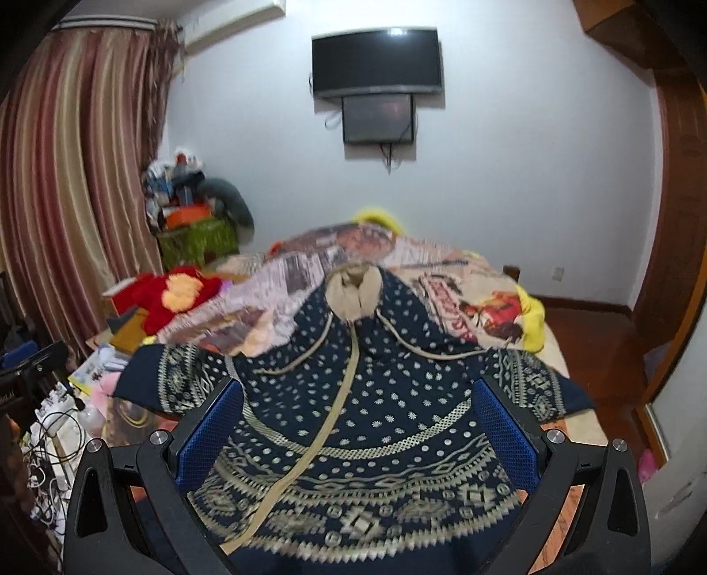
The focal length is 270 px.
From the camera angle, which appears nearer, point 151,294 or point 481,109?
point 151,294

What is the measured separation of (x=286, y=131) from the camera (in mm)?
1440

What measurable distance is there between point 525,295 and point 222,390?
0.675 m

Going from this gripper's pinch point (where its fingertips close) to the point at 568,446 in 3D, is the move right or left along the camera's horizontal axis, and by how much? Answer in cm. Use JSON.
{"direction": "right", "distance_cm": 6.4}

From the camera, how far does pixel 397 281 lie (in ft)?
1.841

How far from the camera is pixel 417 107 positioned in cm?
122.5

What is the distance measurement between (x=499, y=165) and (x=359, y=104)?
2.843 ft

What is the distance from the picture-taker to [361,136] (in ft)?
4.336

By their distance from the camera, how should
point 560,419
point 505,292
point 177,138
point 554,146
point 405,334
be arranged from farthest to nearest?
point 177,138, point 554,146, point 505,292, point 405,334, point 560,419

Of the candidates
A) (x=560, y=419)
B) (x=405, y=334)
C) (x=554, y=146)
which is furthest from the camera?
(x=554, y=146)

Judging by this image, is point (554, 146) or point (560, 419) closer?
point (560, 419)

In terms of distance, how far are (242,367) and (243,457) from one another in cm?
24.7

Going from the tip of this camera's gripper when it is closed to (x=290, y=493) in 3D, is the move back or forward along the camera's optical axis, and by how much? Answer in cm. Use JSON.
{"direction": "forward", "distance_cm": 6.9}

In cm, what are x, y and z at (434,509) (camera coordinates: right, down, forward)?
(6.5, 17.6, 16.8)

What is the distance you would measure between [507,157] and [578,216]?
2.052 ft

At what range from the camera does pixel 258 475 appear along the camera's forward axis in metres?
0.226

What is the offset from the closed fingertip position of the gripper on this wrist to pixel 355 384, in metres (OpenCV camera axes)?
(-0.004, 0.097, 0.278)

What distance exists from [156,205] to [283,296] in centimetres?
155.8

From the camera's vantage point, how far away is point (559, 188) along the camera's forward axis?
122.3 cm

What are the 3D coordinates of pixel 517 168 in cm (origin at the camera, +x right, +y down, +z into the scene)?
(93.9, -75.3, 125.2)

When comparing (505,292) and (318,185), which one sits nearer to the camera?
(505,292)

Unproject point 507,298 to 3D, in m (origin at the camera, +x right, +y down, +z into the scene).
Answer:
(0.355, 0.002, 0.571)

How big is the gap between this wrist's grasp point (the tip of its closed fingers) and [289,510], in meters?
0.164

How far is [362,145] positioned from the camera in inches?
55.63

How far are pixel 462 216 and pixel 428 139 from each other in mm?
498

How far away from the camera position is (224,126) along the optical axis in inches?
57.63

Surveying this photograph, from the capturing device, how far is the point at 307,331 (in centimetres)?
50.1
